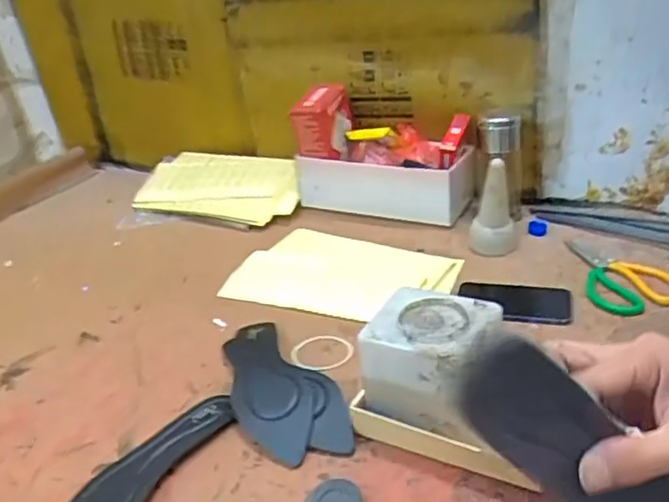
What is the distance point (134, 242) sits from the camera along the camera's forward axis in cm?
111.4

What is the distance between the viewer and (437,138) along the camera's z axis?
3.579 ft

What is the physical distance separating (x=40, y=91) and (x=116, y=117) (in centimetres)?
15.4

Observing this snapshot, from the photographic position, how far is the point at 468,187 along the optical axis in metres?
1.02

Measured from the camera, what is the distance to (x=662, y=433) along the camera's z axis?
310mm

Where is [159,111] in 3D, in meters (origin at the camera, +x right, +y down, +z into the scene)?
(-0.374, -0.299, 1.348)

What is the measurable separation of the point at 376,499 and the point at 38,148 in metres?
1.12

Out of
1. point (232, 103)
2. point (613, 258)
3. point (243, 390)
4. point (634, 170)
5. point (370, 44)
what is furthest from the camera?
point (232, 103)

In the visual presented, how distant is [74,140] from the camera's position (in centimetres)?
142.1

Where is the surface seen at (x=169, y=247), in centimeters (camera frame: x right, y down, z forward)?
(-28.3, -0.7, 107.8)

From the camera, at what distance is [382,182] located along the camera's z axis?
1.02 metres

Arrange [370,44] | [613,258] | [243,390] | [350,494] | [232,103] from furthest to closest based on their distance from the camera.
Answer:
[232,103]
[370,44]
[613,258]
[243,390]
[350,494]

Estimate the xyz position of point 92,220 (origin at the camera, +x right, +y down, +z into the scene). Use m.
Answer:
(-0.453, -0.057, 1.185)

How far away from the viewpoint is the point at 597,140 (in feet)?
3.21

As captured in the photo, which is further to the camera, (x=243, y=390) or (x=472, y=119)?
(x=472, y=119)

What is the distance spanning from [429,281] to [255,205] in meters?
0.39

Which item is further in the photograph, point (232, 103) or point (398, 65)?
point (232, 103)

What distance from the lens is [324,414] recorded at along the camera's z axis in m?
0.64

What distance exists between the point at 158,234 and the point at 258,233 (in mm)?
186

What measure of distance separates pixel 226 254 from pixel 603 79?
66.3 centimetres

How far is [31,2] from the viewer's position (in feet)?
4.03

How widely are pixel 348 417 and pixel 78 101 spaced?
1046 mm

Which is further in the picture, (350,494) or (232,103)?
(232,103)
